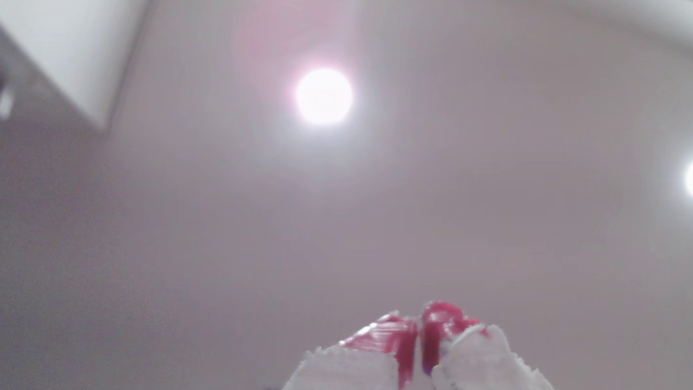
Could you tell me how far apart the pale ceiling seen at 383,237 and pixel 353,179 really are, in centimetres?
That's roughly 10.8 centimetres.
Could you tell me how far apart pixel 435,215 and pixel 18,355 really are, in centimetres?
That's roughly 78.8 centimetres.
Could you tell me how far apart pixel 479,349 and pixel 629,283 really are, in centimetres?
That's roughly 102.6 centimetres.
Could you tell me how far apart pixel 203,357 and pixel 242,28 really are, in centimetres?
That's roughly 57.6 centimetres.
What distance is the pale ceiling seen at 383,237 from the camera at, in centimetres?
It's about 97.5 centimetres away.
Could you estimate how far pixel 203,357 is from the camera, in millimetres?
About 915 millimetres.
